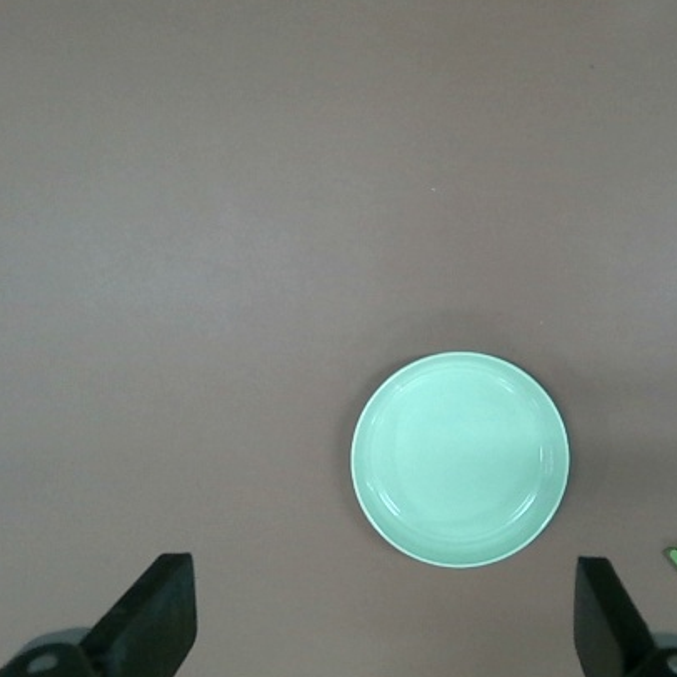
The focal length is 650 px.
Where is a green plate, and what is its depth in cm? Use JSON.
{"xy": [459, 457], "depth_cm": 61.3}
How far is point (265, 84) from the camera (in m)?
0.59
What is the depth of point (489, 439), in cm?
61.3
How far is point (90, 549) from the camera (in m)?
0.61
